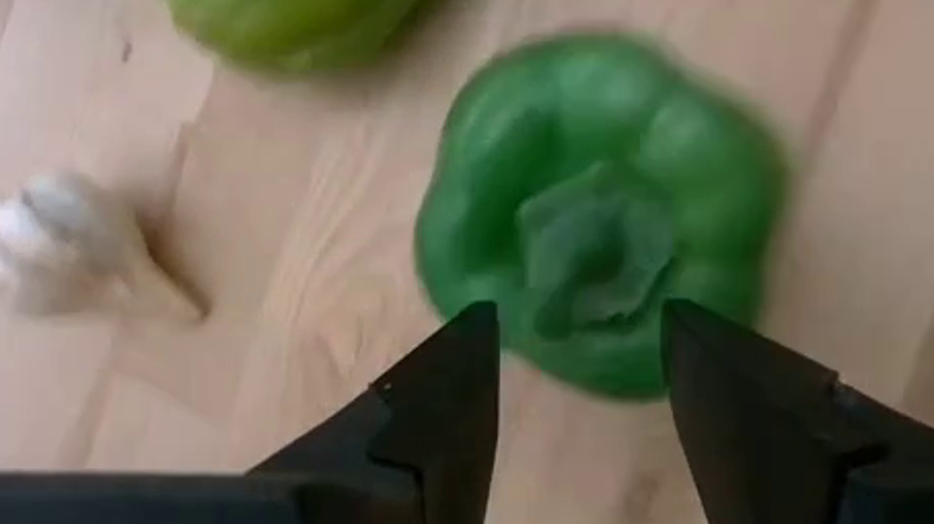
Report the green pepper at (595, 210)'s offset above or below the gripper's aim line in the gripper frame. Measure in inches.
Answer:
Up by 0.6 in
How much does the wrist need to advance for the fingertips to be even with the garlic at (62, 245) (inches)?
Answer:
3.3 in
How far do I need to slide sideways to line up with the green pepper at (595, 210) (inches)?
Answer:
Right by 0.2 in
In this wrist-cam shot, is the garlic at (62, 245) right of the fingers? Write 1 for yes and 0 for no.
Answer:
0
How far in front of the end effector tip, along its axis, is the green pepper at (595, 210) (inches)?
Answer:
0.7 in
